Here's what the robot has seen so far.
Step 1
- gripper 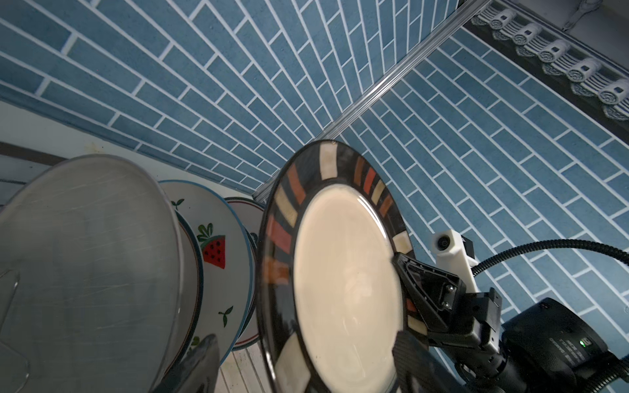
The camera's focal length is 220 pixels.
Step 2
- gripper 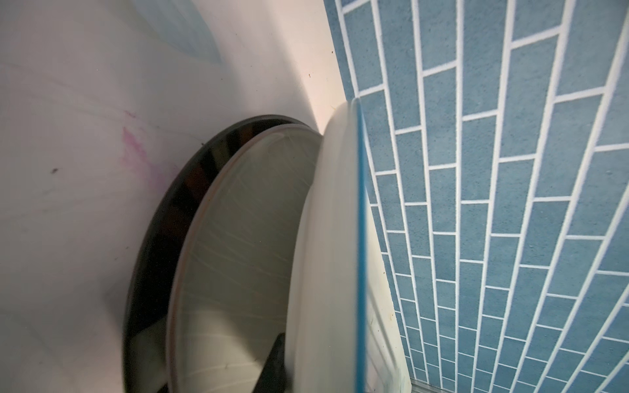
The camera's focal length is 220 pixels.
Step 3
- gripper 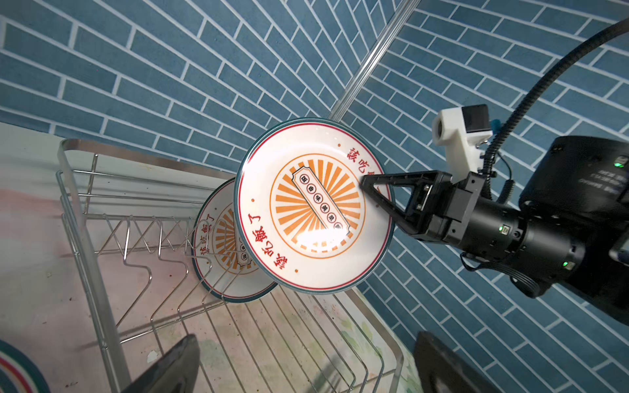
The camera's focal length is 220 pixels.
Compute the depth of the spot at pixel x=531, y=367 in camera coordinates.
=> 51 cm
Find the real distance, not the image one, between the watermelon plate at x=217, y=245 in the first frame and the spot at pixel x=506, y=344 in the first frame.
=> 34 cm
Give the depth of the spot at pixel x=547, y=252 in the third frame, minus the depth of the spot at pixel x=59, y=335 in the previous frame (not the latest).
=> 12 cm
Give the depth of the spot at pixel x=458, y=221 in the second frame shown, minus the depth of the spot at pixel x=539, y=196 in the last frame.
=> 17 cm
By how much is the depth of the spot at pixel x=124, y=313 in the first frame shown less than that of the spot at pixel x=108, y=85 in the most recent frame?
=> 25 cm
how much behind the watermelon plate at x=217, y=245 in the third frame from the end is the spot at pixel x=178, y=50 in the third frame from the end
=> 16 cm
